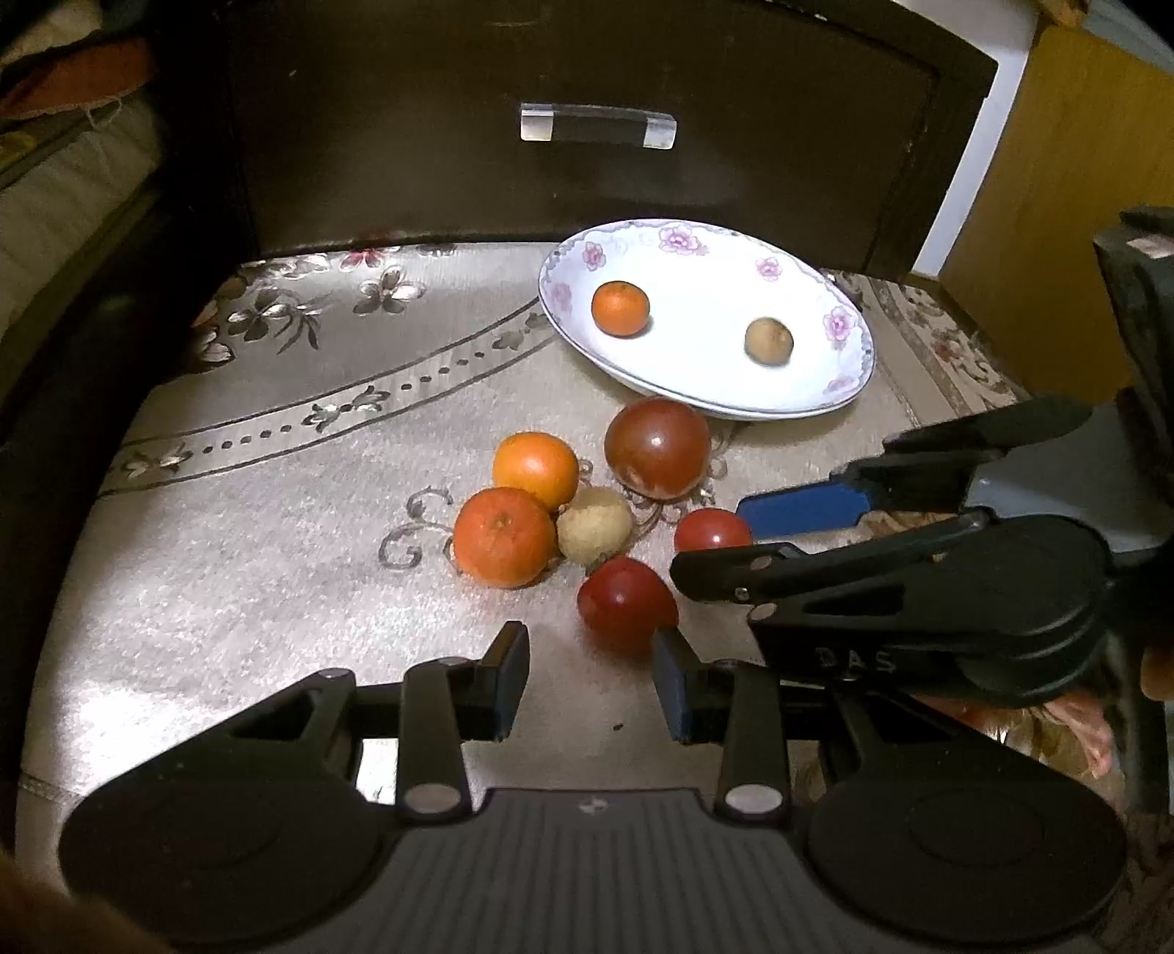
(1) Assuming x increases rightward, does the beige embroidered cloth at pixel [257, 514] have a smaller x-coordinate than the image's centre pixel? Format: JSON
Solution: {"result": "yes"}
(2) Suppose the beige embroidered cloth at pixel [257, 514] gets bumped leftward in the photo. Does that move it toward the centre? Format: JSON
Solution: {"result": "no"}
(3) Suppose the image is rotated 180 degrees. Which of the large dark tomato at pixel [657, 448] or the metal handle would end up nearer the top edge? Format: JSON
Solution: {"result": "the large dark tomato"}
